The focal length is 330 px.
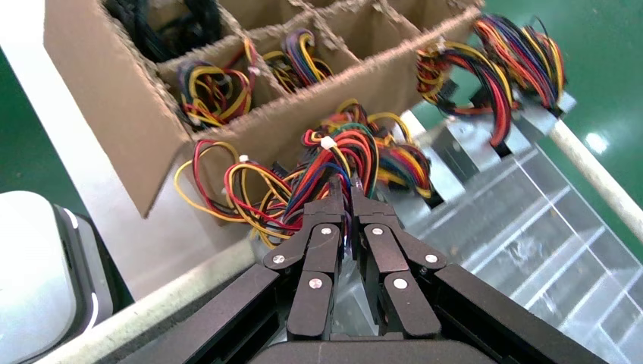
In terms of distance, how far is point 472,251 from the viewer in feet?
1.596

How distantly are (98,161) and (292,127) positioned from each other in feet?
1.222

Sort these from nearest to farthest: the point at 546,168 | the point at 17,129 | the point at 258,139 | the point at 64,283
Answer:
the point at 258,139 → the point at 546,168 → the point at 64,283 → the point at 17,129

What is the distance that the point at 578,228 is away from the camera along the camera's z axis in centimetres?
50.5

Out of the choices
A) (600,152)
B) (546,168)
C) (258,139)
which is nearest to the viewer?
(258,139)

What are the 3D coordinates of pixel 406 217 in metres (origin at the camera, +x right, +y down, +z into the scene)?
(0.077, 0.029, 0.308)

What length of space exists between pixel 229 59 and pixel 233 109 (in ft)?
0.228

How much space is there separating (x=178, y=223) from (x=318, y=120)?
11.70 inches

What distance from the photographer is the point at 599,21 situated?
209.4 cm

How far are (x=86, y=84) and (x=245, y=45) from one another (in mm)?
168

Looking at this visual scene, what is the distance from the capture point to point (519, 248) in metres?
0.499

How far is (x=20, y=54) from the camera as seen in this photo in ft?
1.795

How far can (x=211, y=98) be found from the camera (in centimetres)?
33.6

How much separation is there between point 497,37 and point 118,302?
1236 mm

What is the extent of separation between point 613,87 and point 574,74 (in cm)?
24.8

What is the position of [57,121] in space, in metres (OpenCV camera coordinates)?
(-0.424, -0.102, 0.521)

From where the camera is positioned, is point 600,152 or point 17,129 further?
point 600,152

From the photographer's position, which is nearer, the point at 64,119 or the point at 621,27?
the point at 64,119

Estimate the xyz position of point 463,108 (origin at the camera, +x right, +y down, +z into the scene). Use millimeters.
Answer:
(158, -87, 372)

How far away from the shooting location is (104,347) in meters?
0.293

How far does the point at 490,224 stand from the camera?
1.660ft

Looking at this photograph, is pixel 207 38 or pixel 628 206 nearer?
pixel 207 38

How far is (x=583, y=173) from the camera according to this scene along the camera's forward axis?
498 mm
